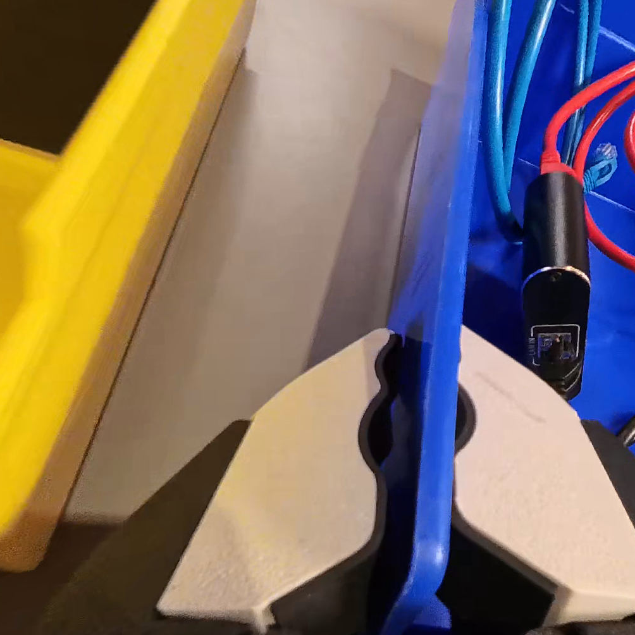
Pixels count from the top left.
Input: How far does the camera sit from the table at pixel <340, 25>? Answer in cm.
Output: 33.1 centimeters.
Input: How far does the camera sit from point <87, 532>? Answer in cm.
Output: 14.7 centimeters.
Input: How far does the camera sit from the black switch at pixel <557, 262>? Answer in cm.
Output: 15.3 centimeters.
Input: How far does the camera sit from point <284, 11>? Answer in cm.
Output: 32.1 centimeters.
